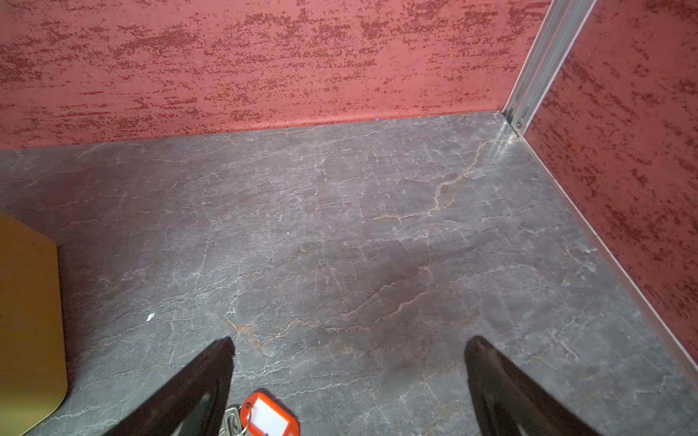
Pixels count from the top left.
how far away is the point at (498, 237) from the camera in this shot
In millimeters, please. Number only.
264
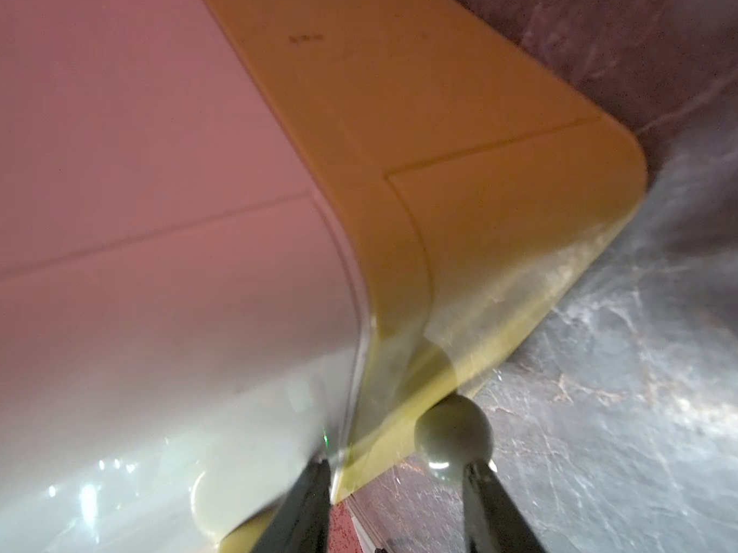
how far away is the point at (510, 3) from the camera in this shot
In millimeters, please. Number only.
98
